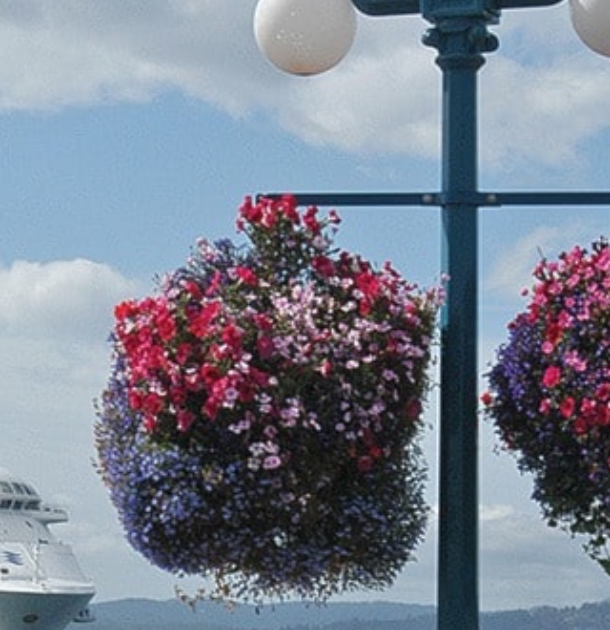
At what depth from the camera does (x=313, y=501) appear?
8.40 metres

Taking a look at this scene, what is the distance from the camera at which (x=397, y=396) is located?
27.7 feet

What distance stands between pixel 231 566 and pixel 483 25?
228cm

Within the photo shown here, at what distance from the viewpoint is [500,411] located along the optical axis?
8726 mm

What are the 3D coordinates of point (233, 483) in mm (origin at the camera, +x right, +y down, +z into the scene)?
(-268, 632, 8348)

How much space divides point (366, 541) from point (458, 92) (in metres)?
1.75

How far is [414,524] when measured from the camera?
28.4ft

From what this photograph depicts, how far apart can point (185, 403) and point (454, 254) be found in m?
1.19

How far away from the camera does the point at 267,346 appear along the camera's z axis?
832 cm

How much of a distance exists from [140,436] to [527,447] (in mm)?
1501

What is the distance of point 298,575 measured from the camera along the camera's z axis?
860cm

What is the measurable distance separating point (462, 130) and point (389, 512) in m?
1.49

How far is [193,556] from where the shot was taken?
8600mm

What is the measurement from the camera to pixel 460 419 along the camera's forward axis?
27.6 feet

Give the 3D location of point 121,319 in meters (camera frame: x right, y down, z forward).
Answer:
(-0.72, 0.02, 8.68)

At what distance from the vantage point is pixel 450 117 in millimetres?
8618

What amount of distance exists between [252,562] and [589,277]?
5.52 feet

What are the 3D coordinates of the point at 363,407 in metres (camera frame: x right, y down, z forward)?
(0.22, 0.34, 8.32)
